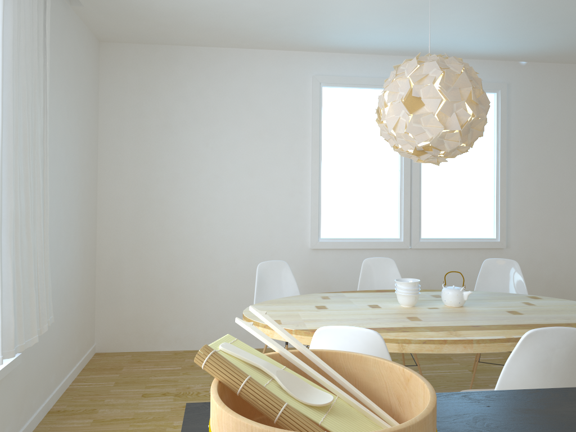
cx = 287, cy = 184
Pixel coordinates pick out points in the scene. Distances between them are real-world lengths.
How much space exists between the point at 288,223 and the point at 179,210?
3.21 ft

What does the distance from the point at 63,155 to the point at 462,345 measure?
109 inches

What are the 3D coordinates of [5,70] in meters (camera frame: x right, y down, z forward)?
(-1.34, -0.54, 2.37)

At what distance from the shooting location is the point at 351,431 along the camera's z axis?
2.75 ft

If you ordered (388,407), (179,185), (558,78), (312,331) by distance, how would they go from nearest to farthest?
(388,407) → (312,331) → (179,185) → (558,78)

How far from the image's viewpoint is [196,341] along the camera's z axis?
4.42 m

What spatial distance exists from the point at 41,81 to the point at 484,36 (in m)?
3.31

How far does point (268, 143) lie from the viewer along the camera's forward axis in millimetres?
4516

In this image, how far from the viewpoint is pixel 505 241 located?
4.74 metres

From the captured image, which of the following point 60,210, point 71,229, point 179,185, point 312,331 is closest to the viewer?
point 312,331

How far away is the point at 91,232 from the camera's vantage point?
163 inches

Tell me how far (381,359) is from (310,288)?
11.9 ft

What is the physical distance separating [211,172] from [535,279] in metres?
3.26

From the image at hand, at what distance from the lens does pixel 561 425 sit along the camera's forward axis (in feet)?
3.28

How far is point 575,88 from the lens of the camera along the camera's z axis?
16.1ft

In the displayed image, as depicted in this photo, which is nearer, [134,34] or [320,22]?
[320,22]

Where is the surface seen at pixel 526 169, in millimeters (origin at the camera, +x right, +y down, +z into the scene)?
(2309, -145, 4826)

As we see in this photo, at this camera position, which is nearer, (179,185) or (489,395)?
(489,395)

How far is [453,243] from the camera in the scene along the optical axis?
467cm

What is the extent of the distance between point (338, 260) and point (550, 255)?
211 cm

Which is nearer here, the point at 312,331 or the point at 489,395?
the point at 489,395

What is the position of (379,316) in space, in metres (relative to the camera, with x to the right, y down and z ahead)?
(0.51, 0.73, 2.75)

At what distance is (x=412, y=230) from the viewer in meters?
4.63
